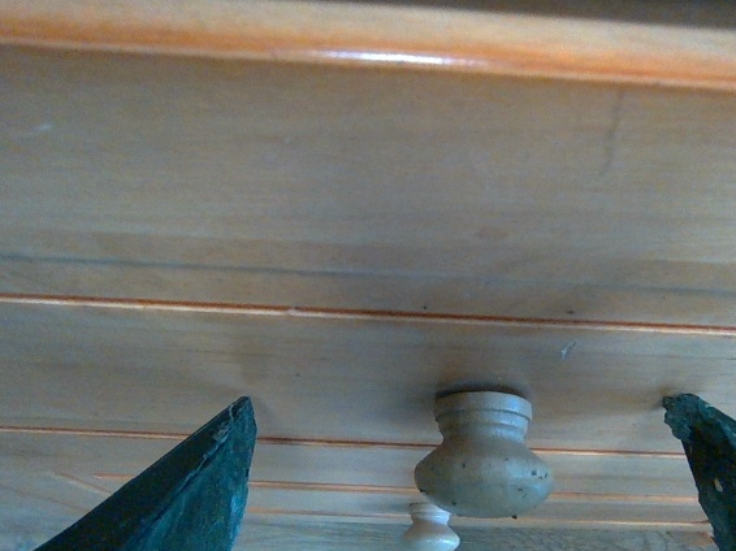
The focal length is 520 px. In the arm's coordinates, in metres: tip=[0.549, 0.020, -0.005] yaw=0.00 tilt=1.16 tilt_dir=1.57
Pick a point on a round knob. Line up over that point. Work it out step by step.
Round knob: pixel (429, 538)
Going straight down, the gripper lands at: (457, 410)
Error right in the image ≈ 0.001 m
Error up in the image ≈ 0.005 m (as if seen from straight overhead; perspective puts the point's pixel below the landing spot)
Image right, in the arm's axes = (cos(yaw), sin(yaw)) = (cos(0.00), sin(0.00)) = (1.000, 0.000)
Image up, in the arm's axes = (-sin(yaw), cos(yaw)) = (0.000, 1.000)
Move = error right · image right + error up · image up = 0.001 · (1.000, 0.000) + 0.005 · (0.000, 1.000) = (0.001, 0.005) m
New position = tip + move = (0.549, 0.020) + (0.001, 0.005) = (0.550, 0.025) m
Distance to move = √(0.001² + 0.005²) = 0.005 m
Lined up before moving (within 0.02 m)? 0.005 < 0.02, so yes
